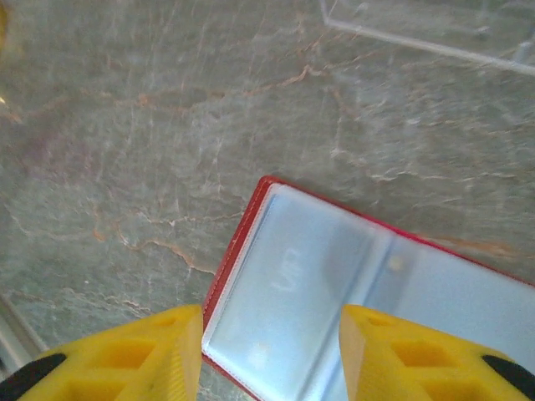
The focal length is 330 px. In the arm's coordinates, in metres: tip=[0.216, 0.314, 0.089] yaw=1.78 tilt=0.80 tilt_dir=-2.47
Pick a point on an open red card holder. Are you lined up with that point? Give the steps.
Open red card holder: pixel (318, 276)
Where the gripper would land if it went straight down: (330, 304)
Error right in the image ~ -0.006 m
Error up in the image ~ 0.012 m
Image right, in the arm's axes = (cos(yaw), sin(yaw)) = (cos(1.78), sin(1.78)) = (-0.208, 0.978)
Image up, in the arm's axes = (-sin(yaw), cos(yaw)) = (-0.978, -0.208)
Move = error right * image right + error up * image up = -0.006 * (-0.208, 0.978) + 0.012 * (-0.978, -0.208) = (-0.010, -0.008) m
Goal = tip + move = (0.216, 0.314) + (-0.010, -0.008) = (0.206, 0.306) m
Length of the move = sqrt((-0.010)**2 + (-0.008)**2) = 0.013 m
Lined up (within 0.02 m)? 0.013 < 0.02, so yes
